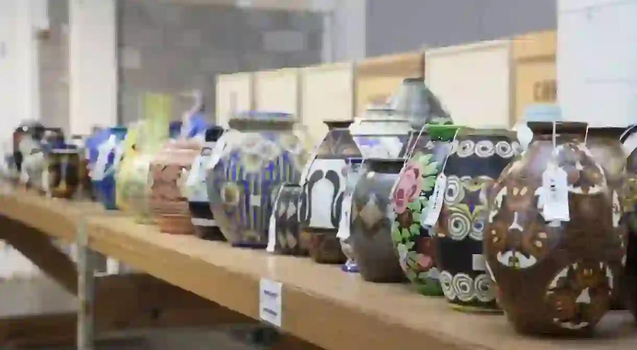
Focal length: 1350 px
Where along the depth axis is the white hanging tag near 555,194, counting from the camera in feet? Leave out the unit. 5.8
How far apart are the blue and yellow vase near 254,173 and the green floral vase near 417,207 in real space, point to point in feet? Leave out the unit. 2.1
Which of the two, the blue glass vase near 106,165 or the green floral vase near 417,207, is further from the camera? blue glass vase
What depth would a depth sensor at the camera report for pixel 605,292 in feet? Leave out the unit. 5.8
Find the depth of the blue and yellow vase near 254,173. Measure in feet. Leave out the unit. 8.6
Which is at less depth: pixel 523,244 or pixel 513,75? pixel 523,244
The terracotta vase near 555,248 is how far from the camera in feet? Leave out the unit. 5.7
